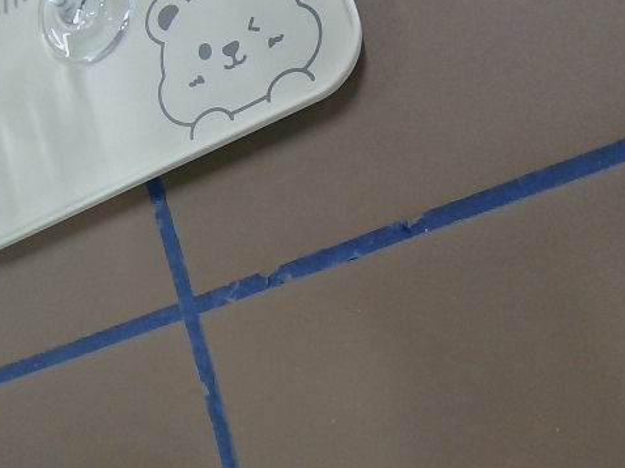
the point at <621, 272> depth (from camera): 26 cm
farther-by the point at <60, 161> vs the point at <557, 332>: 10 cm
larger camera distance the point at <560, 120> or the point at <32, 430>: The point at <32, 430>
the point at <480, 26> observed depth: 29 cm
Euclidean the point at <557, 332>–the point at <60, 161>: 30 cm
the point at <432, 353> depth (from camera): 29 cm
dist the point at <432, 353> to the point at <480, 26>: 16 cm
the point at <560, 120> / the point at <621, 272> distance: 7 cm
